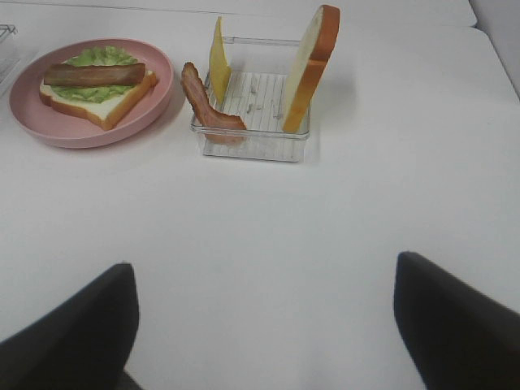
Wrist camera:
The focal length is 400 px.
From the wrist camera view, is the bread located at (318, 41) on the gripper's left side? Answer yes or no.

No.

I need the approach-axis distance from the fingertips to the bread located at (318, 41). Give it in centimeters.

33.9 cm.

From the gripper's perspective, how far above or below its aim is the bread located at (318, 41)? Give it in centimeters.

Up by 5.6 cm.

